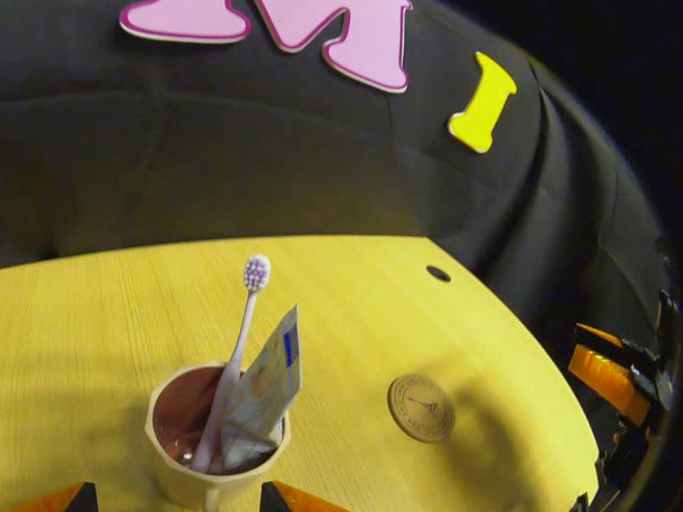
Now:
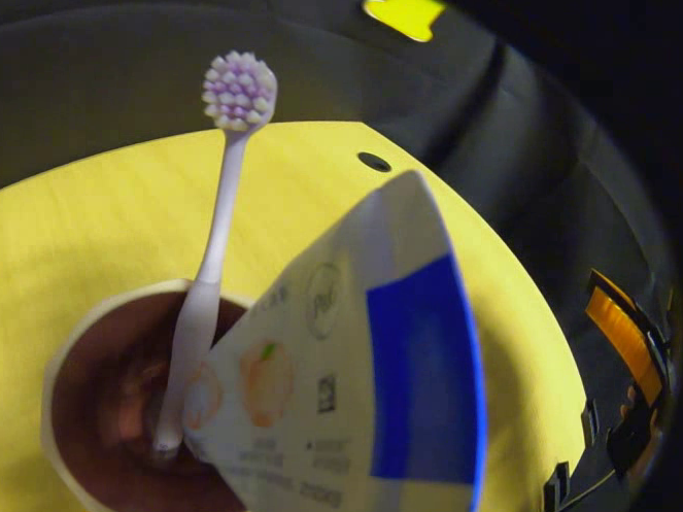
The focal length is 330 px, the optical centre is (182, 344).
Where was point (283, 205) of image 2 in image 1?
[382, 302]
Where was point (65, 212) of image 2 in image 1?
[230, 279]
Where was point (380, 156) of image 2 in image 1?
[442, 268]
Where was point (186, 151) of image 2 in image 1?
[312, 254]
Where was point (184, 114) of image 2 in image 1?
[315, 224]
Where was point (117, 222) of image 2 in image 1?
[273, 295]
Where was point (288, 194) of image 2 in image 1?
[385, 295]
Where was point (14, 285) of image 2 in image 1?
[194, 322]
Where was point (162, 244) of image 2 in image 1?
[308, 316]
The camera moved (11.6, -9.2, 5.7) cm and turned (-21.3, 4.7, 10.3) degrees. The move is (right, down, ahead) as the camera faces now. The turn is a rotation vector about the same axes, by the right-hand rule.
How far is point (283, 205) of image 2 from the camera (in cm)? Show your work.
Same point in image 1: (382, 302)
Lens distortion: too large to triangulate
Depth by eye ~ 30.5 cm
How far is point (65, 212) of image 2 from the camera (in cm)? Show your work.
Same point in image 1: (230, 279)
Lens distortion: too large to triangulate
Depth by eye ~ 29.2 cm
